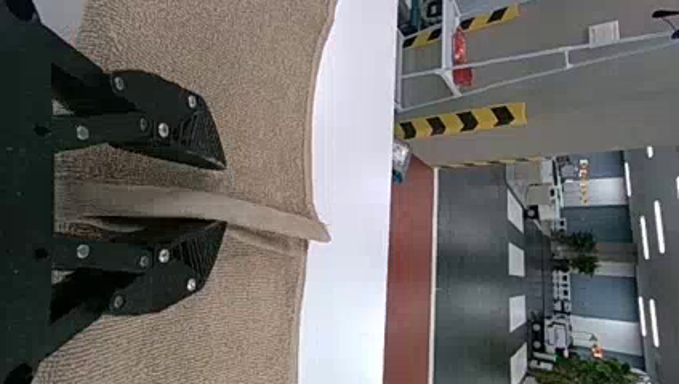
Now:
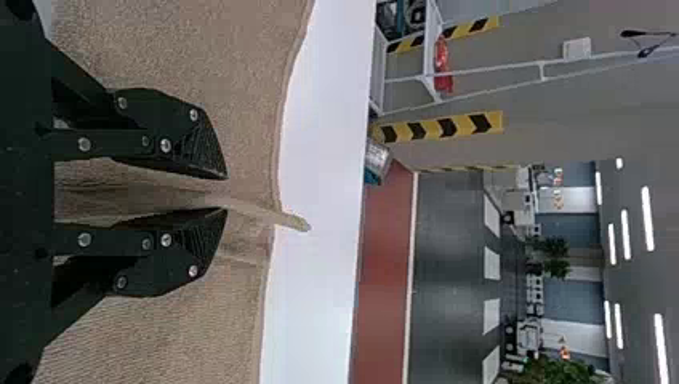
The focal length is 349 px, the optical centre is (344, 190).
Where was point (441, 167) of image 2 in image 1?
[462, 162]
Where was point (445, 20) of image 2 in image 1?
[463, 11]
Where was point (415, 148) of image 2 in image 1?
[435, 143]
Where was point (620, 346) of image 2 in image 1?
[656, 344]
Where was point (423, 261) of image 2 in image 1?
[446, 258]
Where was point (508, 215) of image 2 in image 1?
[532, 209]
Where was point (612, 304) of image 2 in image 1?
[646, 301]
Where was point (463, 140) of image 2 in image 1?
[485, 133]
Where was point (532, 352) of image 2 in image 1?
[561, 350]
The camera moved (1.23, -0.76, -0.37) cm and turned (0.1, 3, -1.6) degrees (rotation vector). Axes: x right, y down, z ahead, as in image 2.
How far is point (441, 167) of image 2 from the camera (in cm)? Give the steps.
Match in image 1: (462, 162)
Lens distortion: small
Corrected for the turn = (462, 162) rotated by (-0.1, -3, 1.6) degrees = (443, 166)
Shift in x = 443 - 441 = 2 px, too small to triangulate
Estimated depth ~ 270.2 cm
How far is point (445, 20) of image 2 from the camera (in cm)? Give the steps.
Match in image 1: (463, 11)
Lens distortion: small
Corrected for the turn = (463, 11) rotated by (-0.1, -3, 1.6) degrees = (448, 18)
Shift in x = 448 - 445 = 3 px, too small to triangulate
Estimated depth ~ 220.7 cm
